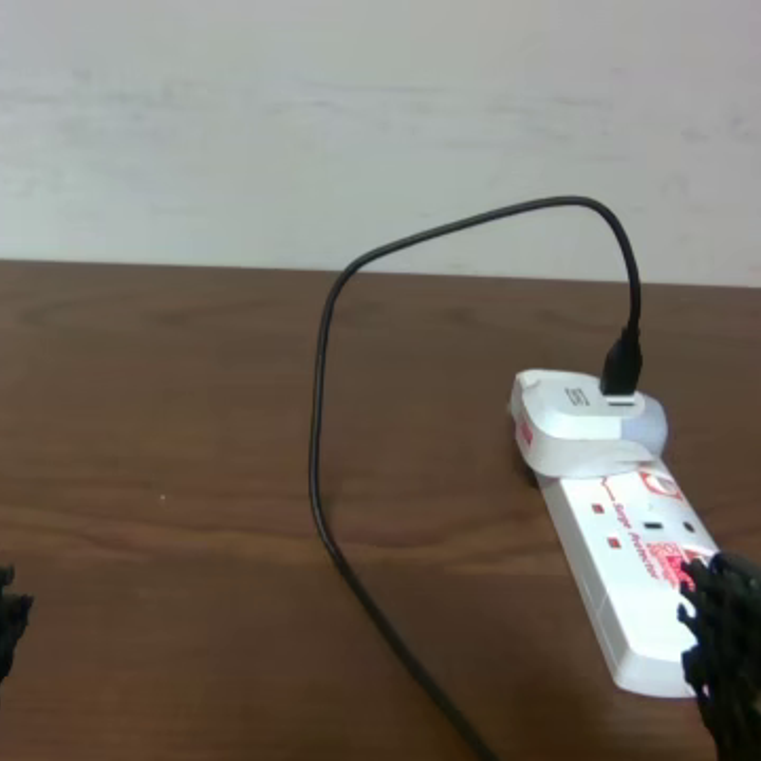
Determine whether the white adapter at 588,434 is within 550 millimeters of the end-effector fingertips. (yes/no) yes
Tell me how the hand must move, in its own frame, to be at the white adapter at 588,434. right 122 millimeters, down 93 millimeters and forward 221 millimeters
